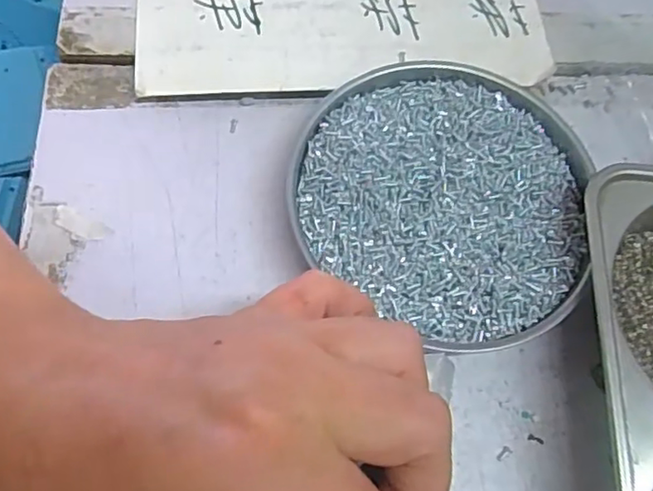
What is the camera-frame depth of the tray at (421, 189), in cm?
27.9
